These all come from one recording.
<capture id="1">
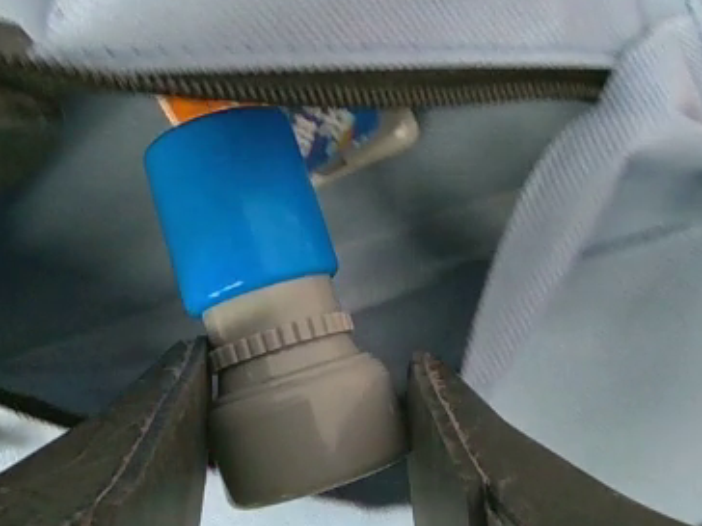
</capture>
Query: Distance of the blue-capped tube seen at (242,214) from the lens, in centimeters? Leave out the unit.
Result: 13.8
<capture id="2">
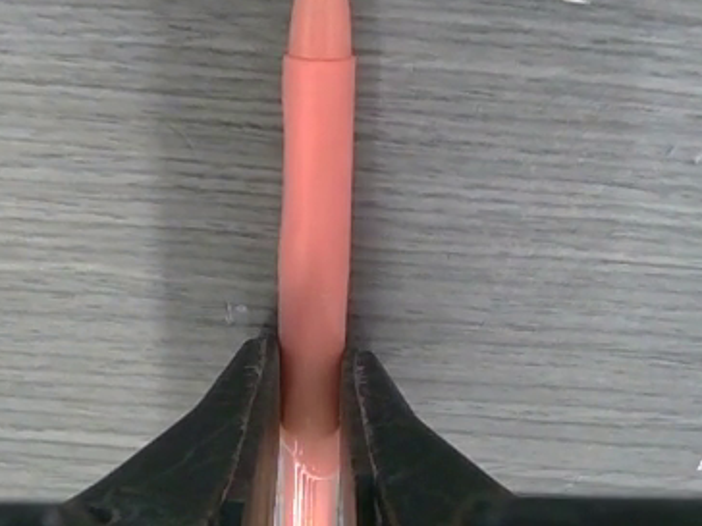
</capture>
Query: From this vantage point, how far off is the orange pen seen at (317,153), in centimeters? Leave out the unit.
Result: 12.9
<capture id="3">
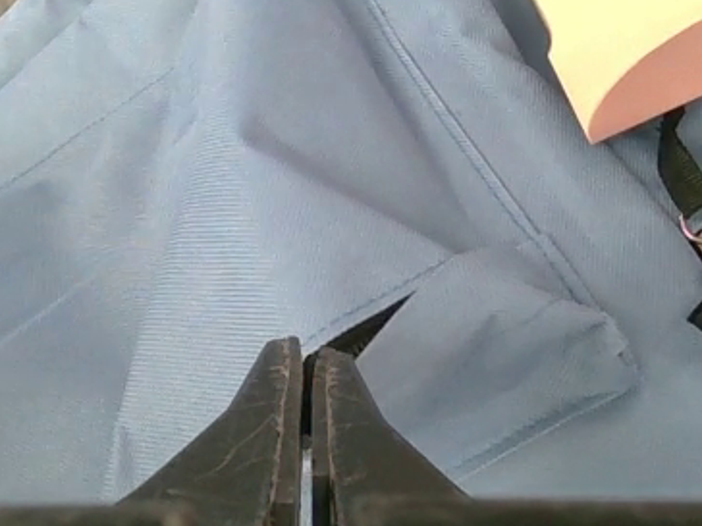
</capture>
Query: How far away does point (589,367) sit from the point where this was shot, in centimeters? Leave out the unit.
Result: 20.6
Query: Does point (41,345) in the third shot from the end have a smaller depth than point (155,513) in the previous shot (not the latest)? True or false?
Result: False.
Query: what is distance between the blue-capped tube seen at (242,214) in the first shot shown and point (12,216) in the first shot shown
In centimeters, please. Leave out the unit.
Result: 10.2
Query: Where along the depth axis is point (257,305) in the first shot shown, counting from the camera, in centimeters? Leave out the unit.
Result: 13.6
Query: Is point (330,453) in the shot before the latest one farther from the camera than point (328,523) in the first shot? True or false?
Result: False.
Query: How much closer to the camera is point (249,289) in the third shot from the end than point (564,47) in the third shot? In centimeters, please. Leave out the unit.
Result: 9.4
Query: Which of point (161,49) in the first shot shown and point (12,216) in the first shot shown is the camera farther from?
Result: point (12,216) in the first shot shown
